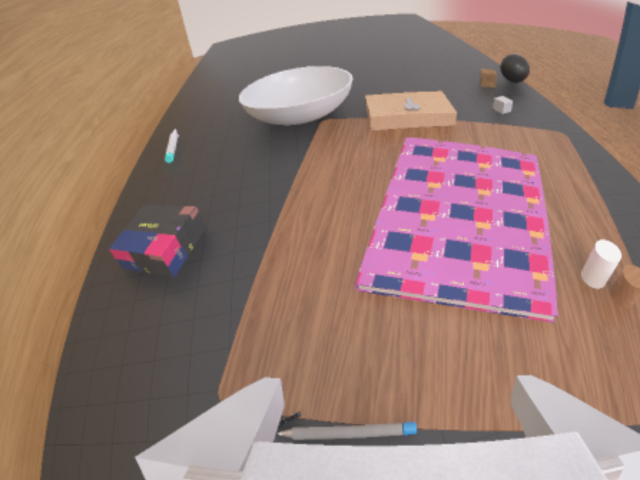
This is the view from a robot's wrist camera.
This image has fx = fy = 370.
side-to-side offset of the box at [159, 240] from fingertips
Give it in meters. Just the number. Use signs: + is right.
-0.214

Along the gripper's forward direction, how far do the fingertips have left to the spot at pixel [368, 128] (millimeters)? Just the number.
414

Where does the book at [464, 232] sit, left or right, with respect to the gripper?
right

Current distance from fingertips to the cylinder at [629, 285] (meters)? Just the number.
0.247

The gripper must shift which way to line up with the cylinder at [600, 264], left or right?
right

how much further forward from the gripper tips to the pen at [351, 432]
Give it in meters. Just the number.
0.071

